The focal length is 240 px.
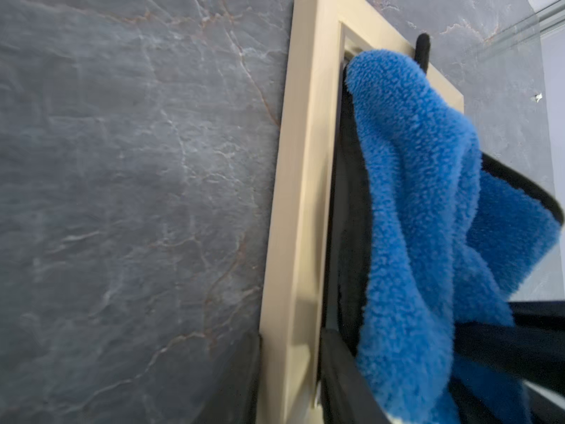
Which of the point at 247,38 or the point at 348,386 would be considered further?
the point at 247,38

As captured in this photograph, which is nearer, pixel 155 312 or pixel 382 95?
pixel 155 312

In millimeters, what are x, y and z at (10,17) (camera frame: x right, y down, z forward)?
(-77, -52, 65)

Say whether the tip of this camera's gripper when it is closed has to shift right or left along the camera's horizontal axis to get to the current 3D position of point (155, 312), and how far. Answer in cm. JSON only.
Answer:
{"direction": "left", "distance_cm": 4.1}

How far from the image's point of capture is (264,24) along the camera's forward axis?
105mm

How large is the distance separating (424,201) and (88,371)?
4.79 inches

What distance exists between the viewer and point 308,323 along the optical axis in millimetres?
86

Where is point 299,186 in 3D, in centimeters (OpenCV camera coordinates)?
(0.6, -0.9, 8.9)

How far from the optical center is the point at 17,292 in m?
0.063

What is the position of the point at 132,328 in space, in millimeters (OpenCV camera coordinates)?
(-48, 35, 75)

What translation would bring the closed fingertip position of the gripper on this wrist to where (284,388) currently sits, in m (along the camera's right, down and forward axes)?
(0.002, 0.006, -0.016)

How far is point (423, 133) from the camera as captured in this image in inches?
3.66

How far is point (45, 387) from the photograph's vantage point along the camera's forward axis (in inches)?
2.55

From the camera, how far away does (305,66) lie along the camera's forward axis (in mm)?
98

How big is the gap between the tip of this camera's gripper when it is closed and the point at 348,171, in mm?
72

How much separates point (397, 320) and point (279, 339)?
39 mm

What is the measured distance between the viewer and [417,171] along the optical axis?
0.303 ft

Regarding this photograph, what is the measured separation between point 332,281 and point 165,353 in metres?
0.064

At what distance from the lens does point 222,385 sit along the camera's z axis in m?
0.066

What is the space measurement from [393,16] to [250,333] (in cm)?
20.2

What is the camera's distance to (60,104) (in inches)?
2.73

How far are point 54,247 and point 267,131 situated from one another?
0.081 meters

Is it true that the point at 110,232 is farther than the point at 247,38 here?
No

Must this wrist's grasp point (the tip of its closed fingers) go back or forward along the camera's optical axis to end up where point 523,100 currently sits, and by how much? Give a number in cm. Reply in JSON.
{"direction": "forward", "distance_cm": 22.5}

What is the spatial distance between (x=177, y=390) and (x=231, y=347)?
0.021 meters
